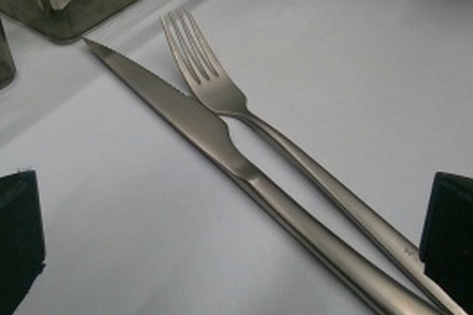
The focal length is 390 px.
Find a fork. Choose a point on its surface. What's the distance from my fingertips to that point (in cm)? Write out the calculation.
Where the fingertips would meet: pixel (232, 181), depth ≈ 11.2 cm
Fork: pixel (217, 92), depth ≈ 20.0 cm
Forward = object depth - fingertip depth = 20.0 - 11.2 = 8.8 cm
Right of the fingertips ≈ 0.1 cm
Down from the fingertips ≈ -4.1 cm
Total distance = sqrt(forward^2 + right^2 + down^2) = sqrt(8.8^2 + 0.1^2 + (-4.1)^2) = 9.7 cm
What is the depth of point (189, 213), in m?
0.157
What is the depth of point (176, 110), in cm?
18.9
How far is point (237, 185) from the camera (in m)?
0.167
